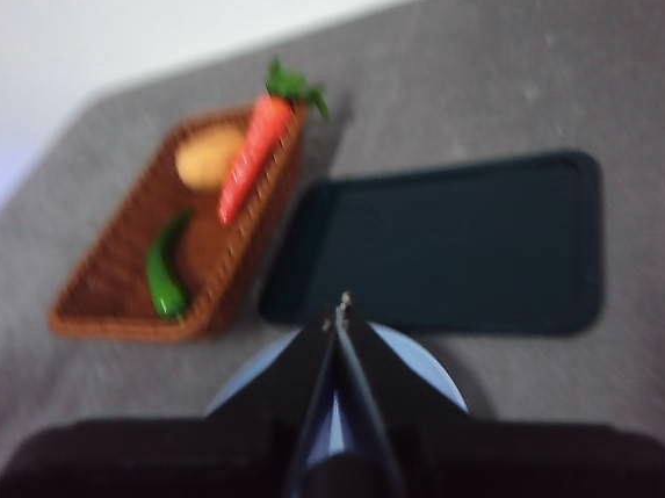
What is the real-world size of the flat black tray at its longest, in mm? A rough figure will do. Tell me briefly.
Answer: Maybe 267 millimeters.
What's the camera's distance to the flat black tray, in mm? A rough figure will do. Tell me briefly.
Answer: 406 millimeters.
